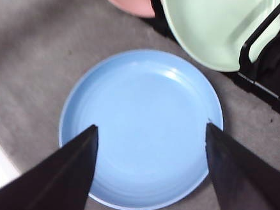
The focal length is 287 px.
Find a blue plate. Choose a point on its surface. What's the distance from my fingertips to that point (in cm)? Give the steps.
Where the fingertips would meet: at (152, 133), depth ≈ 12.3 cm
Blue plate: at (142, 126), depth ≈ 36.9 cm
Ahead = object depth - fingertip depth = 36.9 - 12.3 = 24.6 cm
Right of the fingertips ≈ -1.1 cm
Down from the fingertips ≈ 5.0 cm
Straight-line distance = √(ahead² + right² + down²) = √(24.6² + (-1.1)² + 5.0²) = 25.1 cm
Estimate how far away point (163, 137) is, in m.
0.359
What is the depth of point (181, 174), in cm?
33.1
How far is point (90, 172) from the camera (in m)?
0.110
